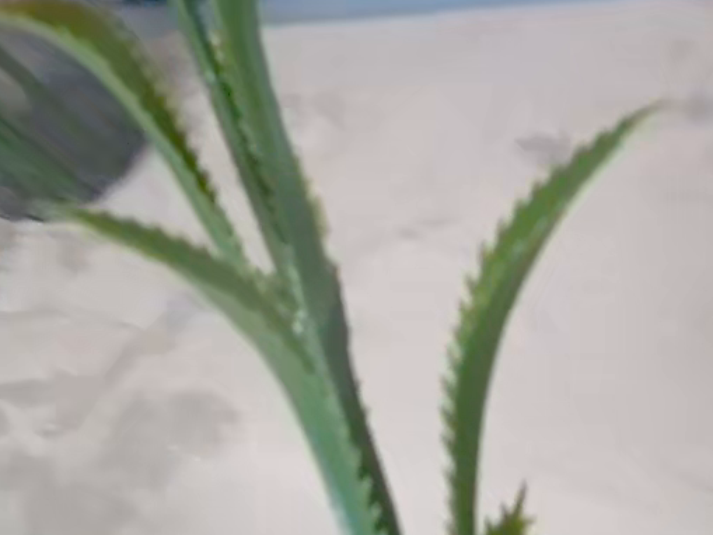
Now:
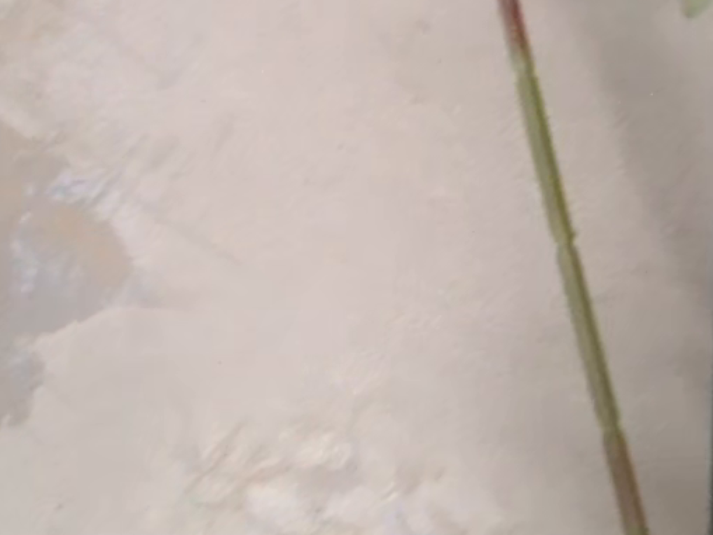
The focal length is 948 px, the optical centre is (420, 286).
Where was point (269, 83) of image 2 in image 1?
out of view
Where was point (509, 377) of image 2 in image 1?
out of view
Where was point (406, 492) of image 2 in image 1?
out of view
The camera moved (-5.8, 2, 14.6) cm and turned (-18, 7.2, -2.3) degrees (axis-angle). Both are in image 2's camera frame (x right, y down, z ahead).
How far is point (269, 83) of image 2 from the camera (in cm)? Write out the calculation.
Same point in image 1: out of view, so can't triangulate
Estimated depth ≈ 18.0 cm
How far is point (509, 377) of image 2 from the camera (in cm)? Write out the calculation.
Same point in image 1: out of view, so can't triangulate
Estimated depth ≈ 15.9 cm
